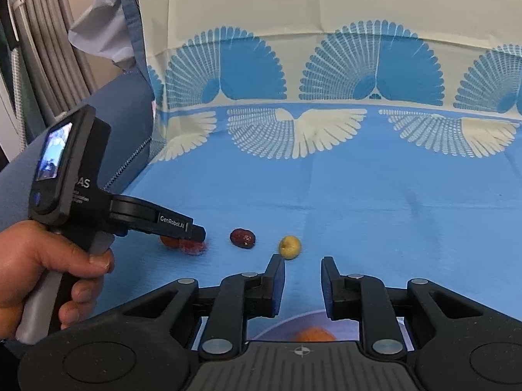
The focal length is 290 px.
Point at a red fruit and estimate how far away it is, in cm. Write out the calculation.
Pixel: (242, 238)
Edges: (229, 235), (255, 241)
Span in pixels = √((255 − 229)² + (241 − 235)²) = 27 px
Real span ≈ 3.3 cm
Distance = focal length × real span ÷ span in pixels = 290 × 3.3 ÷ 27 = 35.4 cm
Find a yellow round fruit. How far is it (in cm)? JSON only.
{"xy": [289, 247], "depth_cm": 31.6}
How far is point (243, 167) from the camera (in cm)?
46.2
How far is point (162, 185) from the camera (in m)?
0.458
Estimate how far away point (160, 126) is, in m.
0.562
